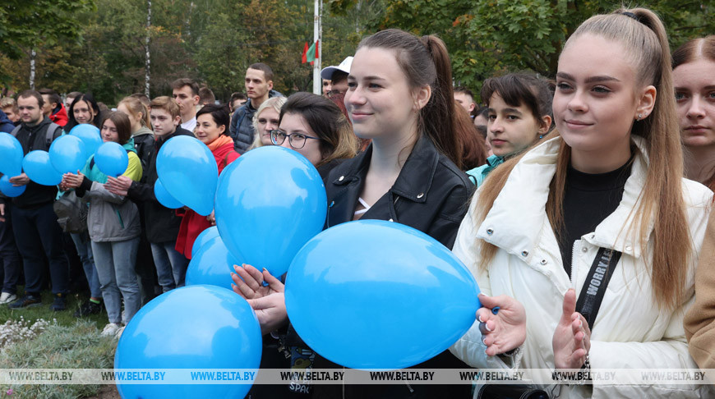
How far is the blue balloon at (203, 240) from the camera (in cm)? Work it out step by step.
Endpoints: (216, 226), (191, 258)
True span ~ 21.2 cm
Span in pixels = sqrt((216 - 191)**2 + (258 - 226)**2) = 41 px
Focal length ~ 540 px
Distance from the camera = focal length * true span / span in pixels = 540 * 21.2 / 41 = 279.2 cm
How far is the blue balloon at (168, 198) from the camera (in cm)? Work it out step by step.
Endpoints: (155, 180), (182, 207)
True span ~ 31.0 cm
Span in pixels = sqrt((182 - 155)**2 + (207 - 180)**2) = 38 px
Distance from the camera = focal length * true span / span in pixels = 540 * 31.0 / 38 = 440.5 cm
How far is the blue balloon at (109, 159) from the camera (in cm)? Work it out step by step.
Endpoints: (111, 141), (111, 176)
True span ~ 30.3 cm
Span in pixels = 176 - 141 = 35 px
Distance from the camera = focal length * true span / span in pixels = 540 * 30.3 / 35 = 467.5 cm
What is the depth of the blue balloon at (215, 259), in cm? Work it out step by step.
Endpoints: (189, 263), (239, 263)
True span ~ 22.4 cm
Span in pixels = 239 - 189 = 50 px
Distance from the camera = focal length * true span / span in pixels = 540 * 22.4 / 50 = 241.9 cm
